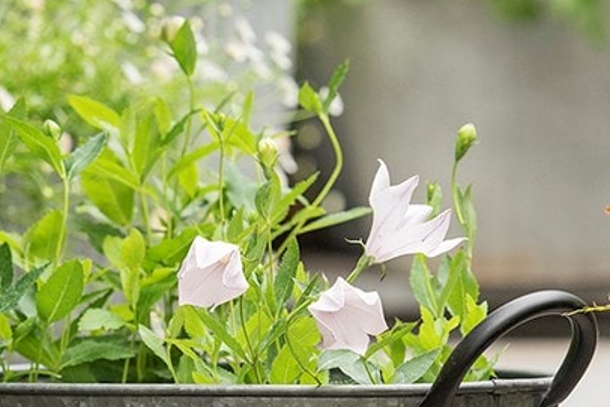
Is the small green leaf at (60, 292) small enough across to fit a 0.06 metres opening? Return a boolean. true
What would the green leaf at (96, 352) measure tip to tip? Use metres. 0.05
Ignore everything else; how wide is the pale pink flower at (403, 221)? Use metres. 0.06
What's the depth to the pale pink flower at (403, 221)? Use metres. 1.57
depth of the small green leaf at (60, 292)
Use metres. 1.61
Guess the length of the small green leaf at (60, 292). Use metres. 0.05
